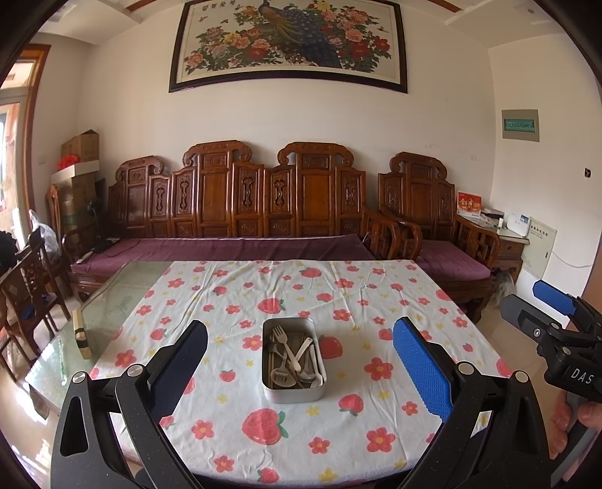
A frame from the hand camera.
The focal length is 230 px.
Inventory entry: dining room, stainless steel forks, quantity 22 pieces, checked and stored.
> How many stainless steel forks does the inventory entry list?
22 pieces
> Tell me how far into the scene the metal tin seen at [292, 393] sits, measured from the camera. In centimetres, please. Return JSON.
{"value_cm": 36.4}
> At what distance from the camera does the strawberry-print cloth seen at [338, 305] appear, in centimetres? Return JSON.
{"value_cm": 68.7}
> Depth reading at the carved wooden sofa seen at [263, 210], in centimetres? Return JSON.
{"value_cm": 152.5}
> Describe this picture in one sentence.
A gripper with two padded jaws faces a table with a strawberry-print cloth and a metal container of utensils, with carved wooden seating and a framed peacock picture behind.
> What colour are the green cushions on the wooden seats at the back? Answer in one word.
Purple
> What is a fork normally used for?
It is used for picking up and eating food.
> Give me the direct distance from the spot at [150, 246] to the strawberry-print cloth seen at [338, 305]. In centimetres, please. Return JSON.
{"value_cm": 134.9}
